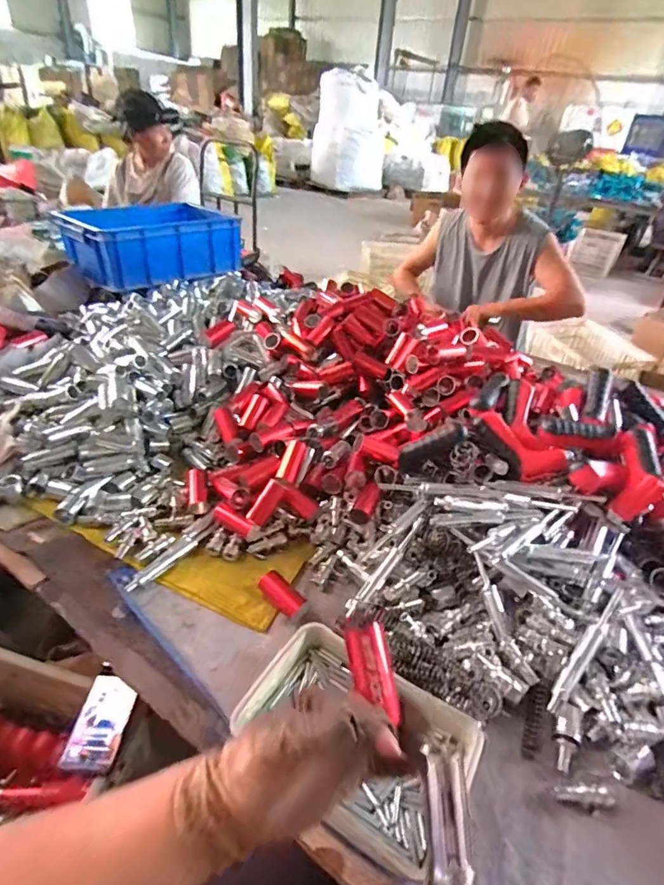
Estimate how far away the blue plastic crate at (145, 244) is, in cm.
126.2
